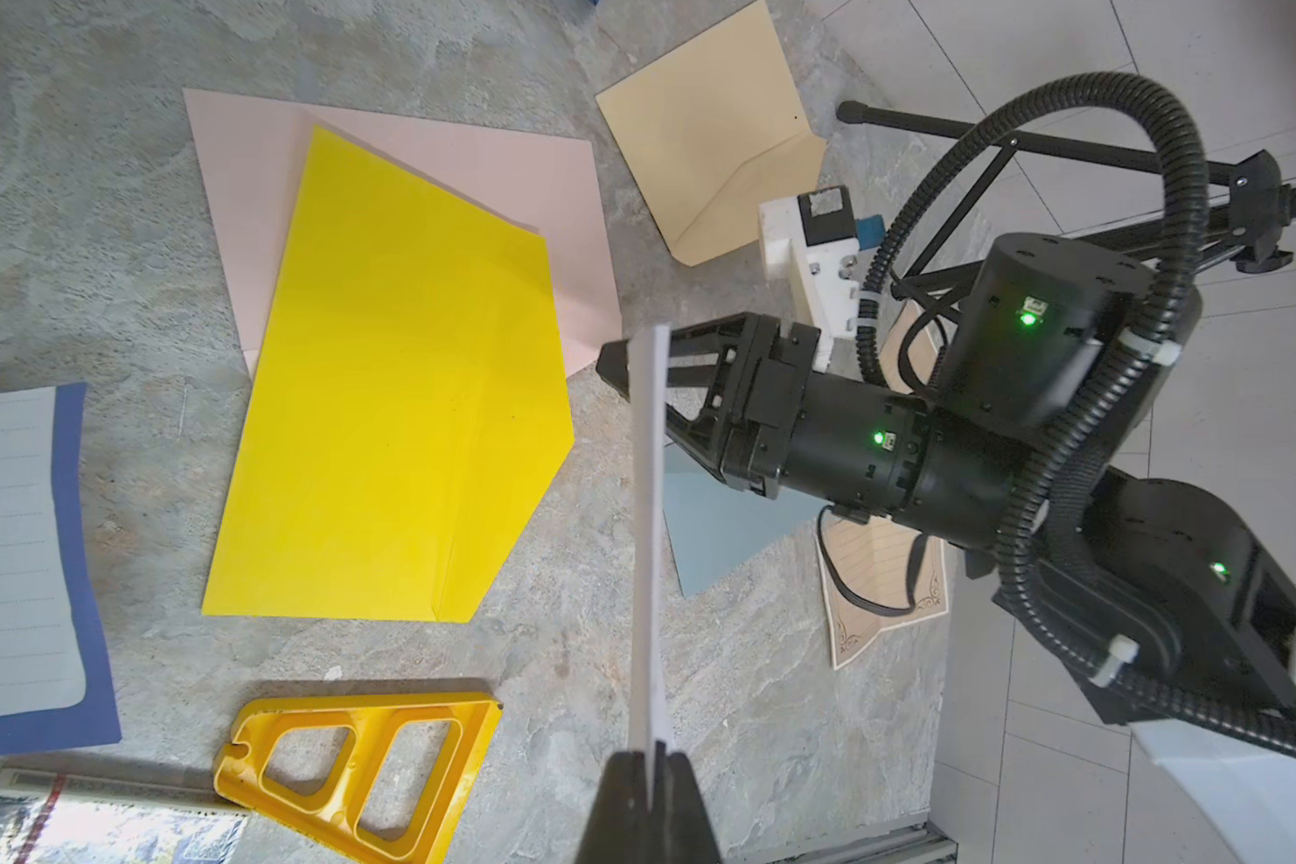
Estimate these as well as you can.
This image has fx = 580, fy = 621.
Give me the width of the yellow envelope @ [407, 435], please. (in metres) About 0.168 m, judging by the image.
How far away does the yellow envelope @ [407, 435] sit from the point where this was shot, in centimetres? It's 31.5 cm away.
